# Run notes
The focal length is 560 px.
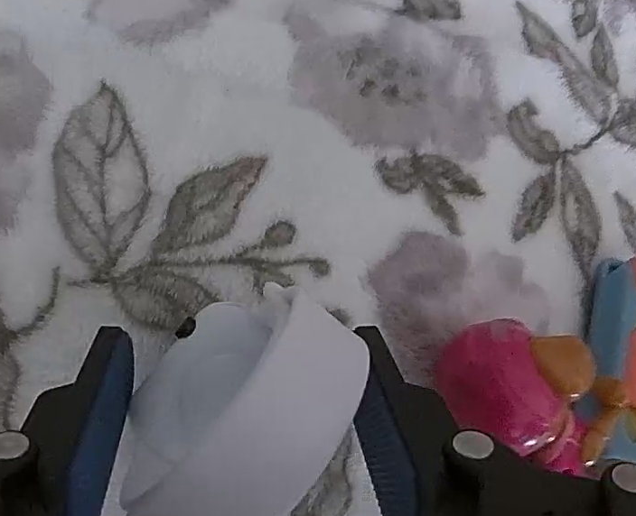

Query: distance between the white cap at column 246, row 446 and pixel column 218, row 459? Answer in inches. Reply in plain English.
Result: The direct distance between the white cap at column 246, row 446 and pixel column 218, row 459 works out to 0.2 in.
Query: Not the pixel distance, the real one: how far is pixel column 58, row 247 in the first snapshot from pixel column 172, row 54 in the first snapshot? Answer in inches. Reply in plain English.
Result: The straight-line distance between pixel column 58, row 247 in the first snapshot and pixel column 172, row 54 in the first snapshot is 2.5 in.
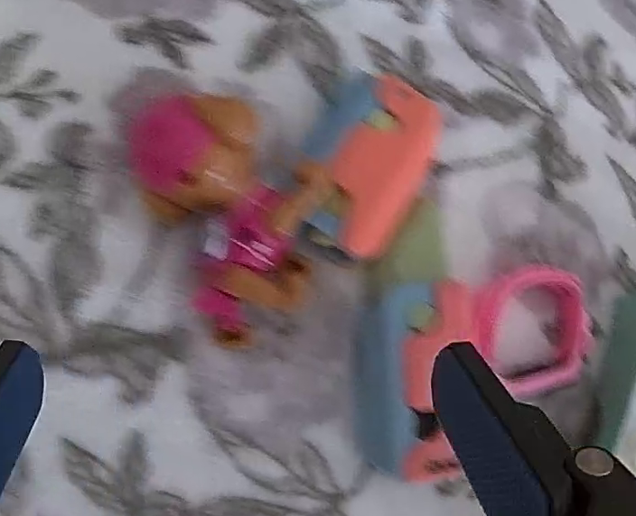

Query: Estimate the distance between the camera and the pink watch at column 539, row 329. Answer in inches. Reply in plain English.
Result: The camera sees the pink watch at column 539, row 329 at a depth of 8.9 in.
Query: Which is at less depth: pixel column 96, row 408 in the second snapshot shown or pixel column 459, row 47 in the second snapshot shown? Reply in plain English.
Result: In the depth comparison of pixel column 96, row 408 in the second snapshot shown and pixel column 459, row 47 in the second snapshot shown, the closer one is pixel column 96, row 408 in the second snapshot shown.
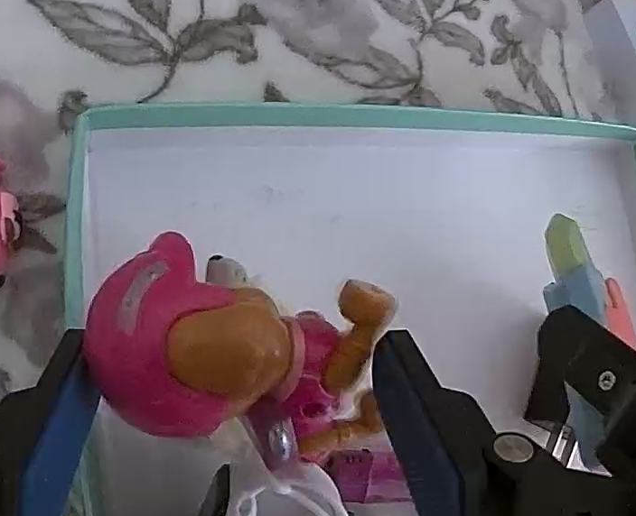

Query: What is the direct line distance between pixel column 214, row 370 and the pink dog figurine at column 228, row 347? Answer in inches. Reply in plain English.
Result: The Euclidean distance from pixel column 214, row 370 to the pink dog figurine at column 228, row 347 measures 0.2 in.
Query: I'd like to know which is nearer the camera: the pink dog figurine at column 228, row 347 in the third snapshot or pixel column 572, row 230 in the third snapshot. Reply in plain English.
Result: Comparing the pink dog figurine at column 228, row 347 in the third snapshot with pixel column 572, row 230 in the third snapshot, the nearer to the camera is the pink dog figurine at column 228, row 347 in the third snapshot.
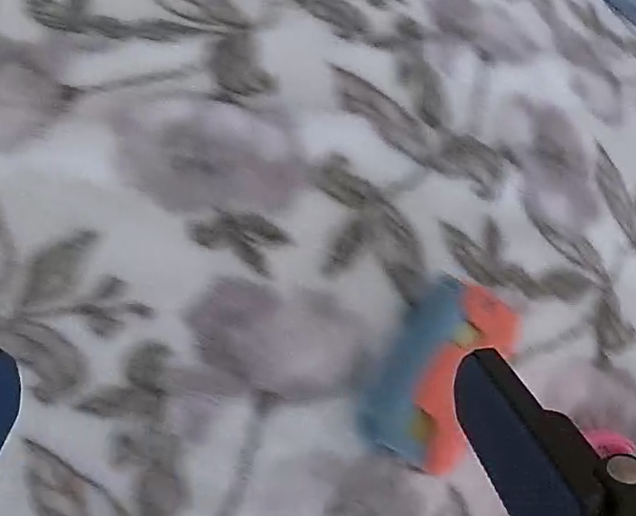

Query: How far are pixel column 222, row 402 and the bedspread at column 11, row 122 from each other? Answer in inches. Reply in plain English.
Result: Measured point to point, pixel column 222, row 402 and the bedspread at column 11, row 122 are 5.2 in apart.
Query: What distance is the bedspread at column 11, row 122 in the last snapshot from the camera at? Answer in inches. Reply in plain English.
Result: The bedspread at column 11, row 122 in the last snapshot is at a depth of 7.2 in.
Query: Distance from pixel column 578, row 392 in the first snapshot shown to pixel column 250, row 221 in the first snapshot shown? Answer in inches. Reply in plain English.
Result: Pixel column 250, row 221 in the first snapshot shown and pixel column 578, row 392 in the first snapshot shown sit about 3.9 in from each other.
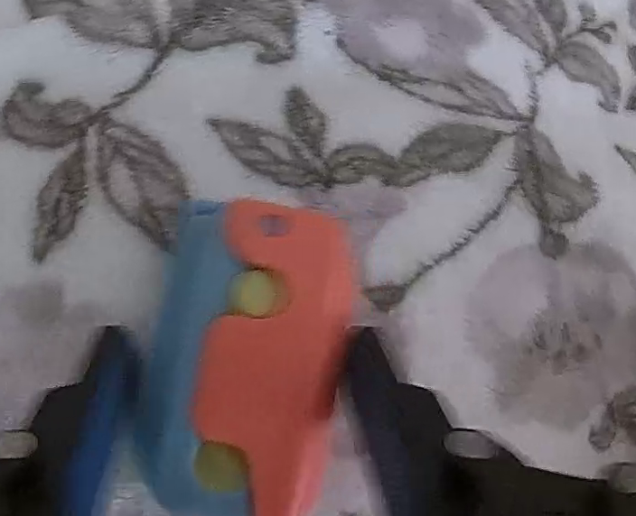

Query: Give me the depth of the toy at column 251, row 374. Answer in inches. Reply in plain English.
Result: Seen from the camera, the toy at column 251, row 374 lies at a depth of 4.3 in.
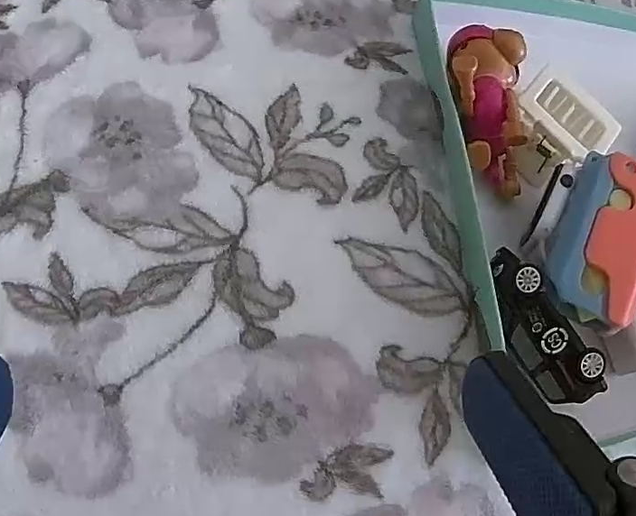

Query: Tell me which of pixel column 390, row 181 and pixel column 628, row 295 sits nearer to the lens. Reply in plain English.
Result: Comparing pixel column 390, row 181 and pixel column 628, row 295, the smaller distance from the camera belongs to pixel column 628, row 295.
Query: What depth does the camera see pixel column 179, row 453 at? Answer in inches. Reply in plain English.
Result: From the viewpoint of this photo, pixel column 179, row 453 is 7.7 in away.
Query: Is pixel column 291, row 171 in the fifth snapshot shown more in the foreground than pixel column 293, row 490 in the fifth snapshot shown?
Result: Nope
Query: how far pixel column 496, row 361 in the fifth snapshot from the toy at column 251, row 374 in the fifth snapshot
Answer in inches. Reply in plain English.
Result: distance from pixel column 496, row 361 in the fifth snapshot to the toy at column 251, row 374 in the fifth snapshot is roughly 2.9 in
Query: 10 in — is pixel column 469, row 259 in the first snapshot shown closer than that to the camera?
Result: Yep
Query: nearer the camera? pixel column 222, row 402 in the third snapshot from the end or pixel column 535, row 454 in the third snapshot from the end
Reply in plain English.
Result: For pixel column 222, row 402 in the third snapshot from the end versus pixel column 535, row 454 in the third snapshot from the end, closer to the camera is pixel column 535, row 454 in the third snapshot from the end.
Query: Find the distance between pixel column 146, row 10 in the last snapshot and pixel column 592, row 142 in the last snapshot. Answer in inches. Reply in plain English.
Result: The segment joining pixel column 146, row 10 in the last snapshot and pixel column 592, row 142 in the last snapshot has a length of 9.3 in.
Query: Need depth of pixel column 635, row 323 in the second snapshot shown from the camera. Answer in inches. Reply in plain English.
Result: Pixel column 635, row 323 in the second snapshot shown appears at a camera distance of 8.7 in.
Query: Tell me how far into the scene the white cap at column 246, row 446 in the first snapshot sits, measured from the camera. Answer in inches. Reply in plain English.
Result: The white cap at column 246, row 446 in the first snapshot is at a depth of 3.2 in.
